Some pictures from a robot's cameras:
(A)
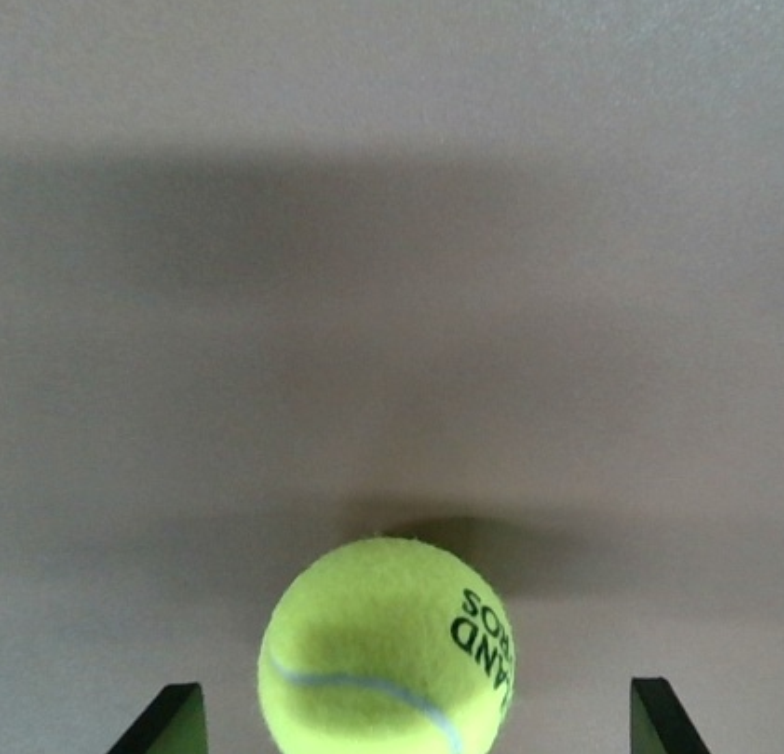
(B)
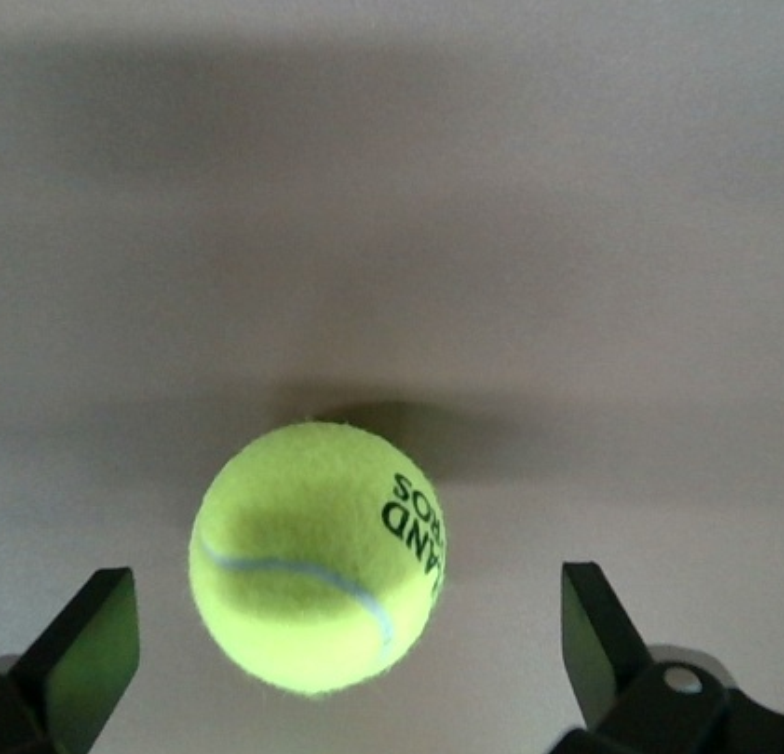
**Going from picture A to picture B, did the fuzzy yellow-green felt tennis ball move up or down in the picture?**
up

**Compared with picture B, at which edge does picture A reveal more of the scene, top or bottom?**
top

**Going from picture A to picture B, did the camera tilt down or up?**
down

